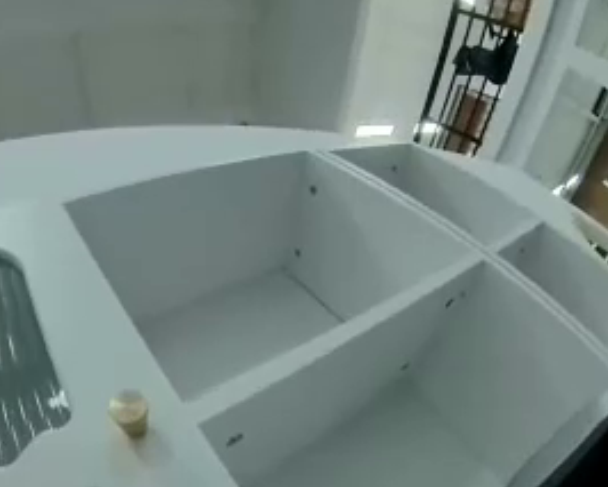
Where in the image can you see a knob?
(129,419)
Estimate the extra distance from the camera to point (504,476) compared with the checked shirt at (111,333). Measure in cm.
No checked shirt visible.
